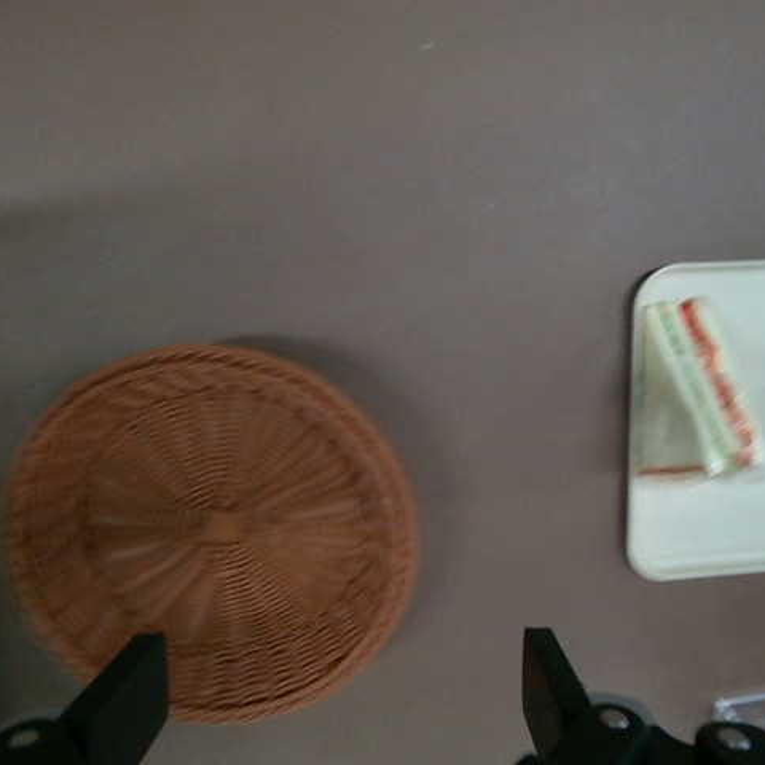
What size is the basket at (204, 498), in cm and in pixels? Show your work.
Real size ≈ 29.1 cm
Edges: (5, 533), (416, 533)
Size in the image = 416 − 5 = 411 px
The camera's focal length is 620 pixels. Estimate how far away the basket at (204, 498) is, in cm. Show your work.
Depth = focal length × real size / size in the image = 620 × 29.1 / 411 = 43.9 cm
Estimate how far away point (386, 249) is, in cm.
46.6
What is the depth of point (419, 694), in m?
0.532
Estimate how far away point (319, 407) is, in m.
0.447
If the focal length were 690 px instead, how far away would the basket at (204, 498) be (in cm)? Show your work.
Depth = focal length × real size / size in the image = 690 × 29.1 / 411 = 48.9 cm
